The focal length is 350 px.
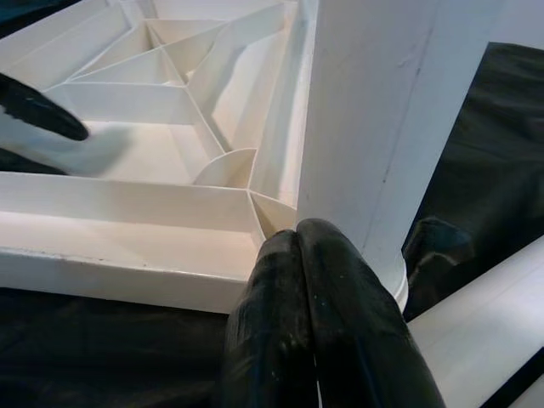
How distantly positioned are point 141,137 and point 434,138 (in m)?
0.228

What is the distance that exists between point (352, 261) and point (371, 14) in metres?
0.055

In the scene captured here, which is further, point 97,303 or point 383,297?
point 97,303

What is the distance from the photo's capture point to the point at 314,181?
11.1 centimetres

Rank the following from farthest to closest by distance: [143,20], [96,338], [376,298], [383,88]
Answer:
[143,20] → [96,338] → [383,88] → [376,298]

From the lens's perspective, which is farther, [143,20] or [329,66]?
[143,20]

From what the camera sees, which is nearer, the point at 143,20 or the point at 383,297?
the point at 383,297

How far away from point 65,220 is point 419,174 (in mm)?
175

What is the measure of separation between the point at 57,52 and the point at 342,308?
1.185 feet

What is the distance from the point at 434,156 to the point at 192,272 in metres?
0.102

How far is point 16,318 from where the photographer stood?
16.4 cm

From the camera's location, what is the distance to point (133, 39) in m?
0.361

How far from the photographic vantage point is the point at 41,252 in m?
0.144

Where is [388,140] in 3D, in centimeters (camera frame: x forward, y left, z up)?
(9.7, -3.3, 1.7)

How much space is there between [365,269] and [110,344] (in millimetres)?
137

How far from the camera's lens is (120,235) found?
0.575 ft

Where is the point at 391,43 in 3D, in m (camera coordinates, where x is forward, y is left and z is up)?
(0.080, -0.028, 0.036)

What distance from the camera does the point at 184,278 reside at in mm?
143

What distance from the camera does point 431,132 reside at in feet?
0.324

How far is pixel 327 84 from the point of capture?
93 millimetres

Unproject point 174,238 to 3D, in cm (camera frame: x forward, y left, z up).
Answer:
(17.0, 4.8, -1.9)

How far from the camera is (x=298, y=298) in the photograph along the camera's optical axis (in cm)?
6.4

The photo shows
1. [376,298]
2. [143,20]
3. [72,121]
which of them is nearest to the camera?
[376,298]
